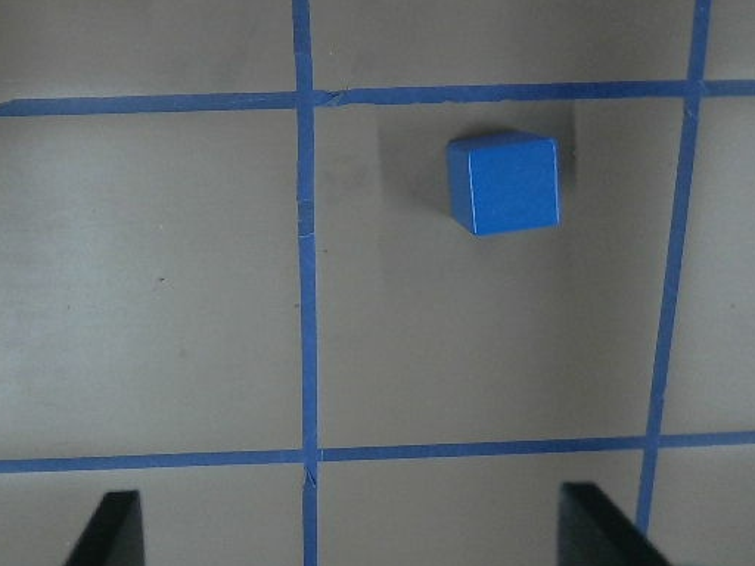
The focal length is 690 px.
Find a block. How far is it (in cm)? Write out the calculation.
Position in the image: (503, 174)
Edge pixels: (450, 188), (556, 177)
Apparent span = sqrt((556 - 450)^2 + (188 - 177)^2) = 107 px
Real span: about 6.1 cm
Depth = focal length * real span / apparent span = 690 * 6.1 / 107 = 39.3 cm
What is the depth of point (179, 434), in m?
0.466
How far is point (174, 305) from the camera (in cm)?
44.3
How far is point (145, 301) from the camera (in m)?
0.441
